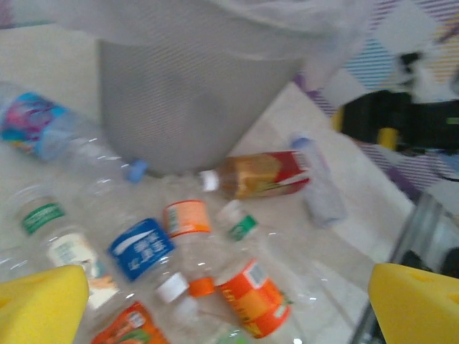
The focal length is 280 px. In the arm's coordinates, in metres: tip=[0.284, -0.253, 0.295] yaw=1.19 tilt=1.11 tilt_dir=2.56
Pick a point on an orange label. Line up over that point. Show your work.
Orange label: at (260, 304)
Going straight down, the gripper lands at: (137, 336)
Gap right in the picture ≈ 0.130 m
Gap up in the picture ≈ 0.035 m
Picture right, in the arm's axes = (cos(yaw), sin(yaw)) = (cos(1.19), sin(1.19)) = (0.372, 0.928)
Picture up, in the arm's axes = (-sin(yaw), cos(yaw)) = (-0.928, 0.372)
Move = gap right * picture right + gap up * picture up = 0.130 * (0.372, 0.928) + 0.035 * (-0.928, 0.372) = (0.016, 0.134) m
Target = tip + move = (0.284, -0.253) + (0.016, 0.134) = (0.300, -0.119) m
Distance to move = sqrt(0.016^2 + 0.134^2) = 0.135 m
Lined up before the move (within 0.02 m)? 0.135 >= 0.02, so no
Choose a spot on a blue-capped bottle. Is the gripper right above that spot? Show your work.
Blue-capped bottle: at (37, 125)
Going straight down, the gripper lands at: (137, 336)
Gap right in the picture ≈ -0.147 m
Gap up in the picture ≈ 0.201 m
Picture right, in the arm's axes = (cos(yaw), sin(yaw)) = (cos(1.19), sin(1.19)) = (0.372, 0.928)
Picture up, in the arm's axes = (-sin(yaw), cos(yaw)) = (-0.928, 0.372)
Move = gap right * picture right + gap up * picture up = -0.147 * (0.372, 0.928) + 0.201 * (-0.928, 0.372) = (-0.241, -0.062) m
Target = tip + move = (0.284, -0.253) + (-0.241, -0.062) = (0.043, -0.315) m
Distance to move = sqrt((-0.241)^2 + (-0.062)^2) = 0.249 m
Lined up (within 0.02 m)? 0.249 >= 0.02, so no
